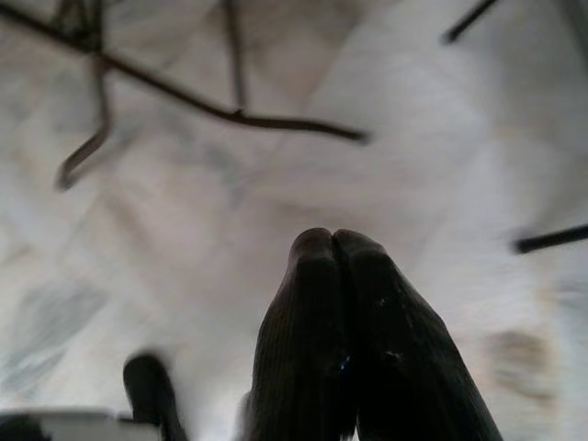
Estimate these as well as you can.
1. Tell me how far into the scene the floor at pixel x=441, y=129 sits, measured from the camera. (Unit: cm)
77.0 cm.
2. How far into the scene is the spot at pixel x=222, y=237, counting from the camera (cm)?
70.9 cm.
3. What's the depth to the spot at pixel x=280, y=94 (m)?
0.791 m.
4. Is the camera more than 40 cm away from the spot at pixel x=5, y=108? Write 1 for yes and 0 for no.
1
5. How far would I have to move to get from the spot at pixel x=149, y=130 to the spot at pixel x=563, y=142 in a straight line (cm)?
88.2 cm.
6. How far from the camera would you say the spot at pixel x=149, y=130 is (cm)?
79.5 cm.
